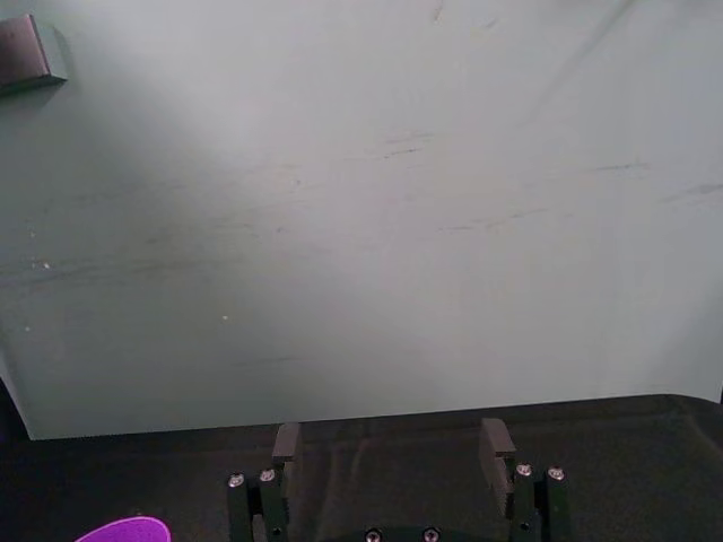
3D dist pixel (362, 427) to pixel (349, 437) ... 1.8 centimetres.
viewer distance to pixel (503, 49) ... 61.7 centimetres.
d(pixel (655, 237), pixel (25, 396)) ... 115.9 centimetres.
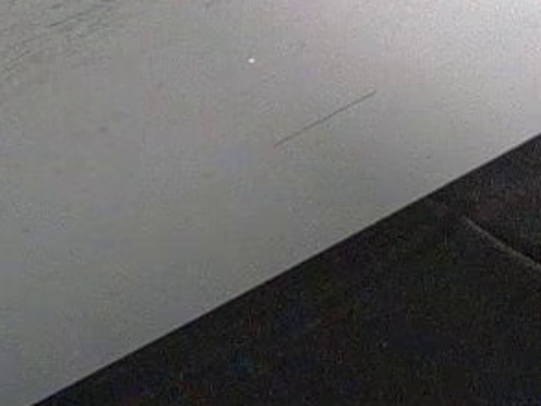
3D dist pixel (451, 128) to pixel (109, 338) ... 42.6 centimetres.
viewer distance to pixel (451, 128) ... 79.8 centimetres.
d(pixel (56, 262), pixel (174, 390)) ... 35.4 centimetres.
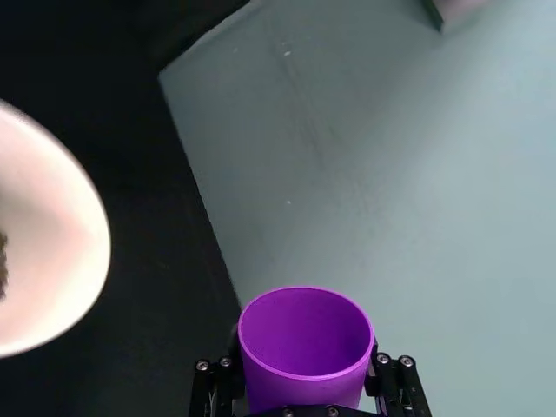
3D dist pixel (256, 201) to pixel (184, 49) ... 42.1 centimetres.
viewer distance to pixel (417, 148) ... 67.8 centimetres.
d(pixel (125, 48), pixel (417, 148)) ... 54.3 centimetres.
